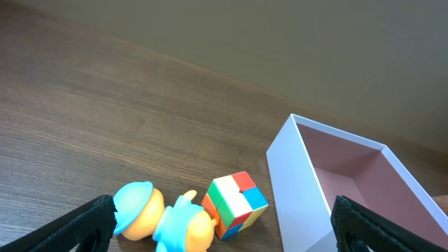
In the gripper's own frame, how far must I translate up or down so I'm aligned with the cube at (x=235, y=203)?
0.106 meters down
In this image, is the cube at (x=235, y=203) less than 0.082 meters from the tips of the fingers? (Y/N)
N
